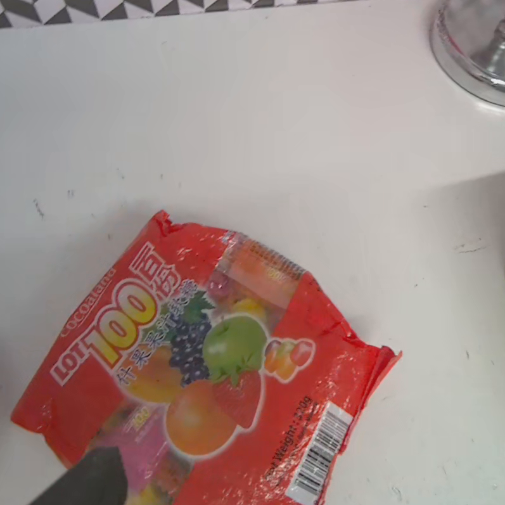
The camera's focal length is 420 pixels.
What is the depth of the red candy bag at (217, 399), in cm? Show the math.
Real span ≈ 16.5 cm
Opposite edges: (73, 313), (330, 466)
Span in pixels = √((330 − 73)² + (466 − 313)²) = 299 px
Depth = focal length × real span ÷ span in pixels = 420 × 16.5 ÷ 299 = 23.2 cm
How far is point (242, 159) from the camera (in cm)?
35.8
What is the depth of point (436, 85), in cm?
42.8
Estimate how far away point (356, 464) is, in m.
0.27
